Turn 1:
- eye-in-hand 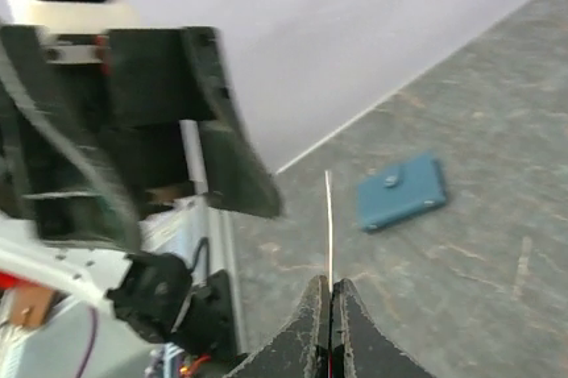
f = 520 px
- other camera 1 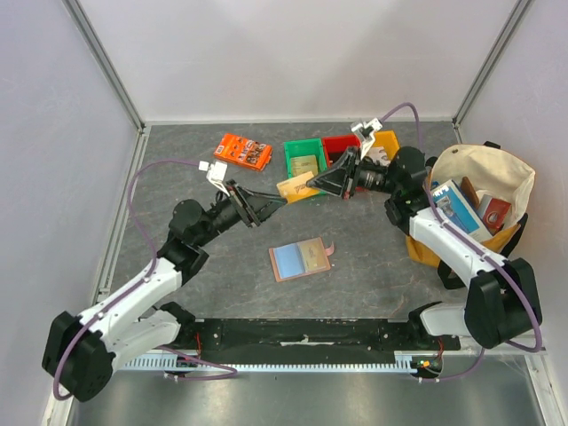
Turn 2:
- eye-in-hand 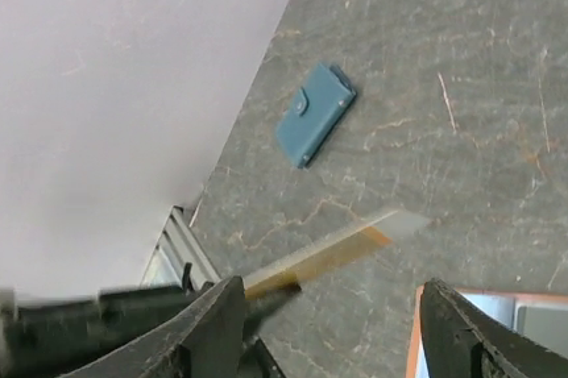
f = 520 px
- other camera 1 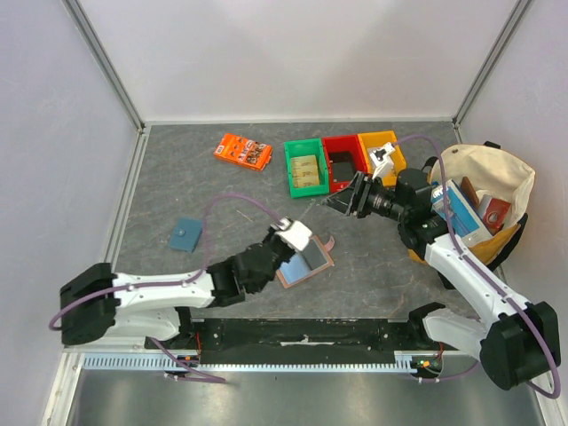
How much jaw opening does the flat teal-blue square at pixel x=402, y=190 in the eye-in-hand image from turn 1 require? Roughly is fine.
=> ~4 inches
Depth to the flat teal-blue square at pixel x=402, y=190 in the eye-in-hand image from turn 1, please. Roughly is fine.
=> ~24 inches
